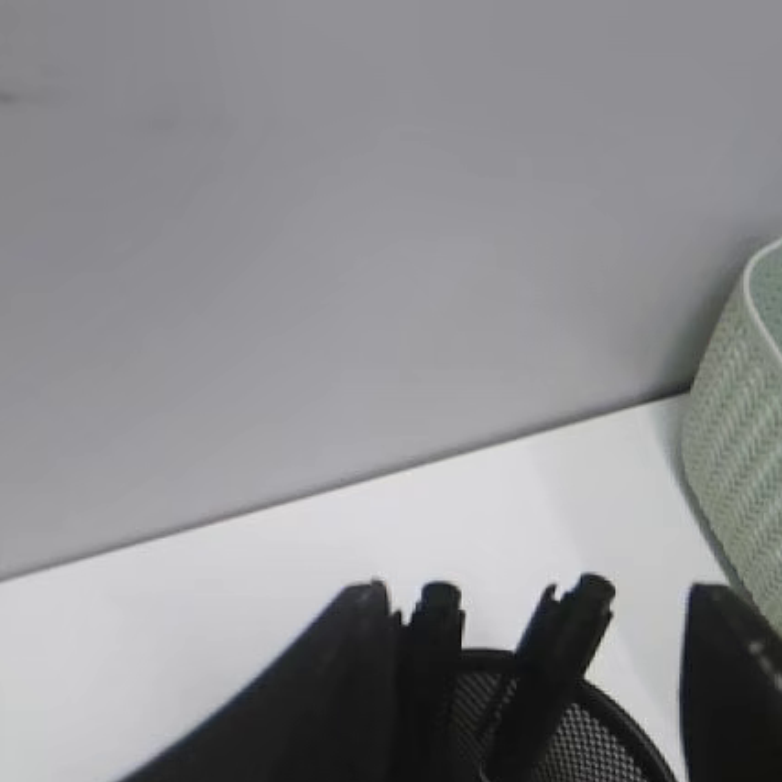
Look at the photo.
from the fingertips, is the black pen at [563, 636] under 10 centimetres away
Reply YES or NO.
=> YES.
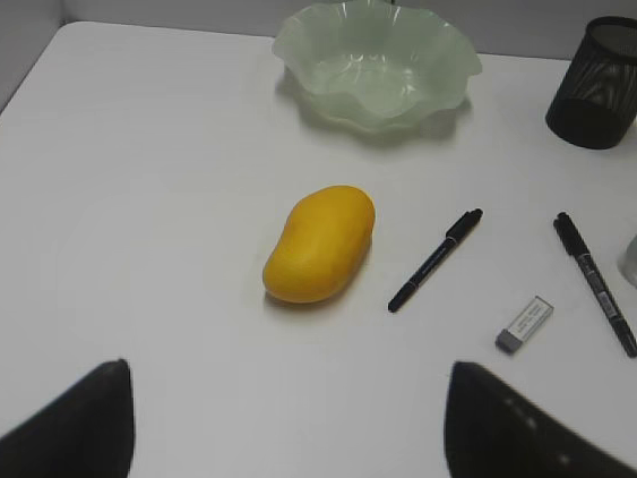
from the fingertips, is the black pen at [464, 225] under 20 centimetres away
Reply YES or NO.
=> NO.
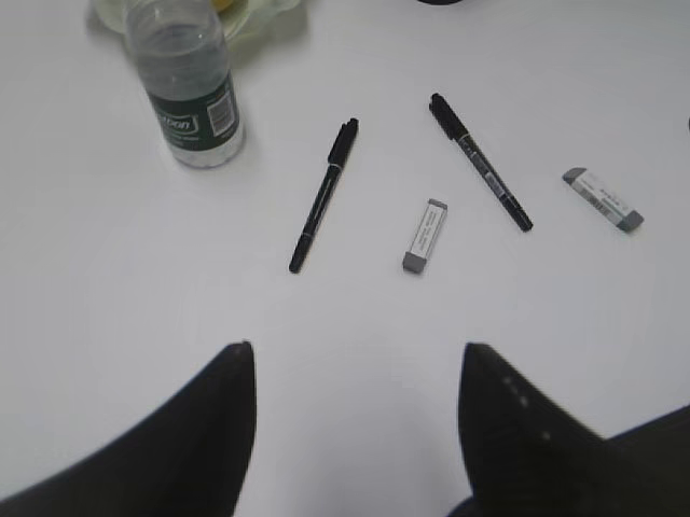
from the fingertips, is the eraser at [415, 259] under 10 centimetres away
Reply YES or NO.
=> NO.
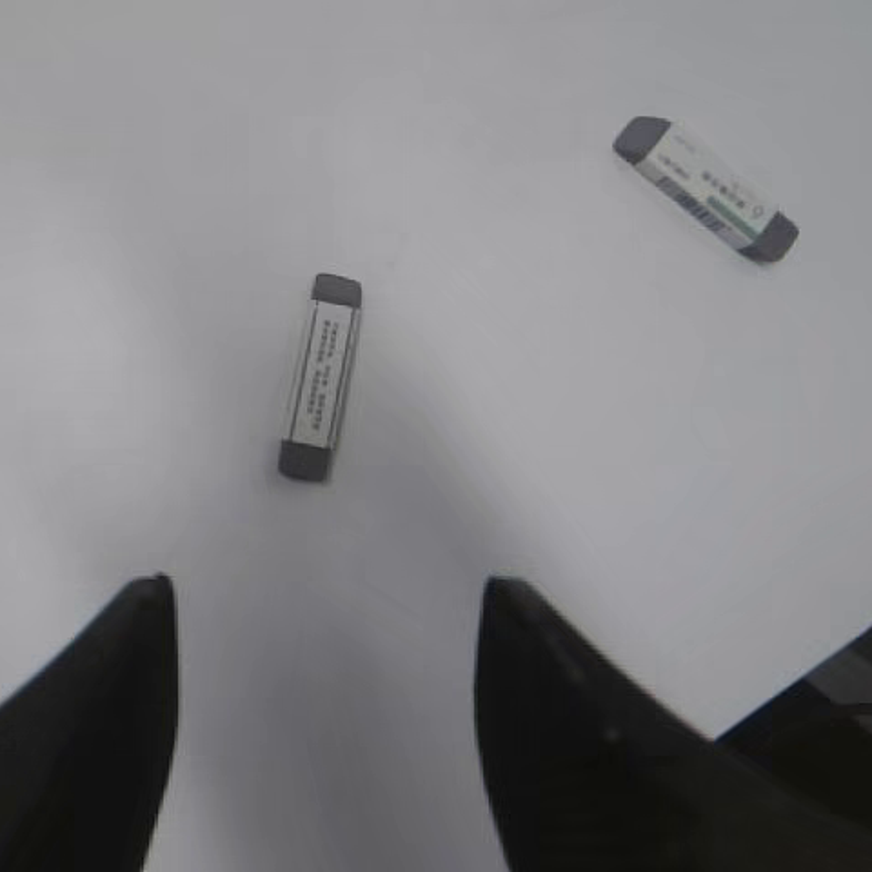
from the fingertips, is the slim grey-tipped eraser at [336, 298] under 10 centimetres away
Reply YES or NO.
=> NO.
